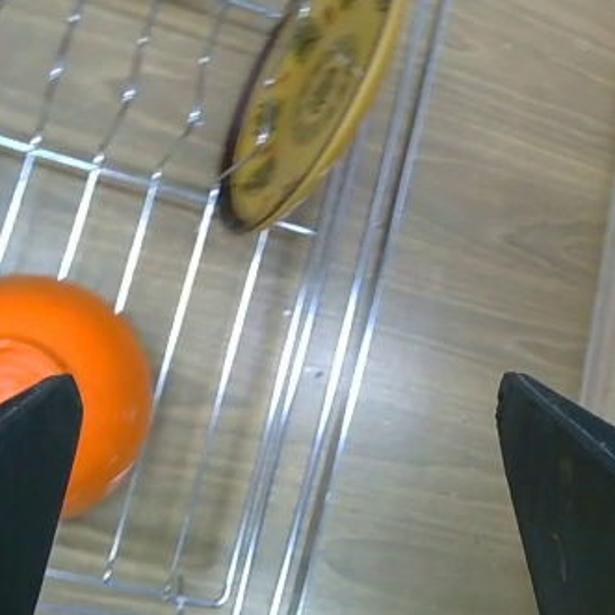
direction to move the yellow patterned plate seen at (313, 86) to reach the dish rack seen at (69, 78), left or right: left
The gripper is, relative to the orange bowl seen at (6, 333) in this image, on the right.
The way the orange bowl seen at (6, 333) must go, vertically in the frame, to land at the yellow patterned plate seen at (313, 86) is up.
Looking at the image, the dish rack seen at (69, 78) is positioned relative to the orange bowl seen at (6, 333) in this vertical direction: up.
